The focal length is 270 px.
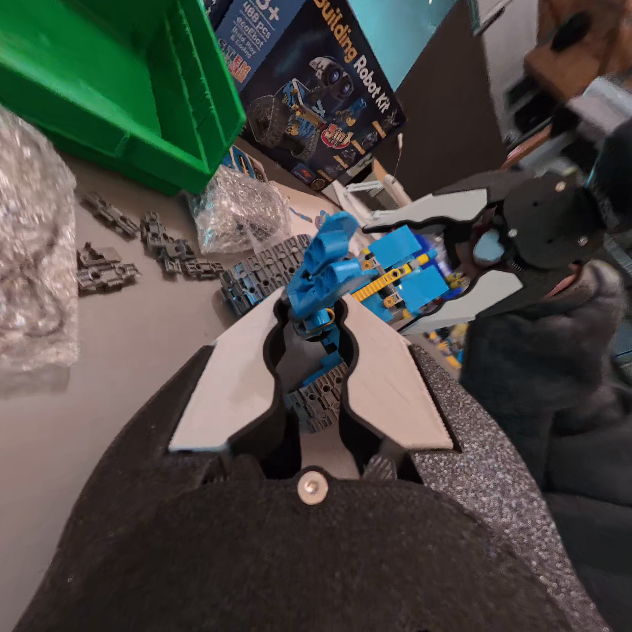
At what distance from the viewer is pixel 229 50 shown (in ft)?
1.117

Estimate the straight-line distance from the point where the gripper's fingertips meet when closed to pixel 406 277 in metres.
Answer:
0.100

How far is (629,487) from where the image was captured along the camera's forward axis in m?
0.293

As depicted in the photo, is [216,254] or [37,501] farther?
[216,254]

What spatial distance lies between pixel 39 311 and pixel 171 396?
11.7cm

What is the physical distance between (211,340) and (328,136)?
45.4cm

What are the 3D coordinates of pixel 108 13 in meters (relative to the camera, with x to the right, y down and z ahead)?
(-0.245, -0.356, 0.312)

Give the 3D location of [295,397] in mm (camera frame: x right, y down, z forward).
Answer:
(-17, 66, 215)

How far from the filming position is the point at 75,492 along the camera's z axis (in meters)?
0.121

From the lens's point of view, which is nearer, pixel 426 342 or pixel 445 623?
pixel 445 623

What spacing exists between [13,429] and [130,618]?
13.3 cm

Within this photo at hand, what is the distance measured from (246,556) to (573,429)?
0.460 m

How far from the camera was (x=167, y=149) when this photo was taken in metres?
0.206

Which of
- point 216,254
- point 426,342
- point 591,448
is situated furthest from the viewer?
point 426,342

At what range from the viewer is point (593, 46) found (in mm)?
3460

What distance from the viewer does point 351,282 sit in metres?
0.087

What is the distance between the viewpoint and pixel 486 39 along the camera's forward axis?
363.6cm

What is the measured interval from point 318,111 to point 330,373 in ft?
1.457

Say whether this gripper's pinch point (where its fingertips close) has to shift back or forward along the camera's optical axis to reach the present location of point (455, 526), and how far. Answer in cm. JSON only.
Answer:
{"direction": "back", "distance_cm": 10.6}

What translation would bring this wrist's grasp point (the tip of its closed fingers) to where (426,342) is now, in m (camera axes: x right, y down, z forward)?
(0.279, 0.080, 0.515)

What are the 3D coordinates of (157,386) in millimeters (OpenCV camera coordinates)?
(-100, 44, 167)

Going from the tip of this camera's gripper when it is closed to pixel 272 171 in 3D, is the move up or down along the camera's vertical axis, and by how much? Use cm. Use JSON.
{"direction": "up", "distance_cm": 24.6}

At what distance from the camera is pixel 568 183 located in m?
0.196

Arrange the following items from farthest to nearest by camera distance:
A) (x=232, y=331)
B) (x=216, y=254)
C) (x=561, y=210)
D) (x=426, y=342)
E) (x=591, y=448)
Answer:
(x=426, y=342) → (x=591, y=448) → (x=216, y=254) → (x=561, y=210) → (x=232, y=331)

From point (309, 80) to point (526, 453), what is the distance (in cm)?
60.7

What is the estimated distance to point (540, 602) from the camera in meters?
0.039

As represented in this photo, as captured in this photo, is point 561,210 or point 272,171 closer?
point 561,210
